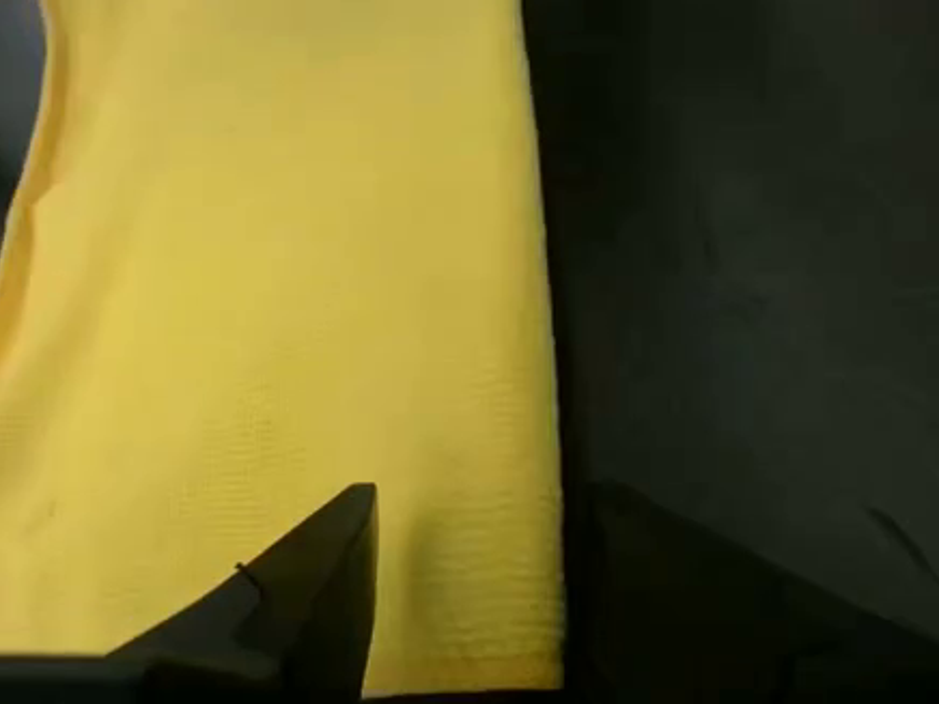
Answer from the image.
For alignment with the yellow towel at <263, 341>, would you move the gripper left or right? left
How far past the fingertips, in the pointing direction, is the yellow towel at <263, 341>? 2.1 in
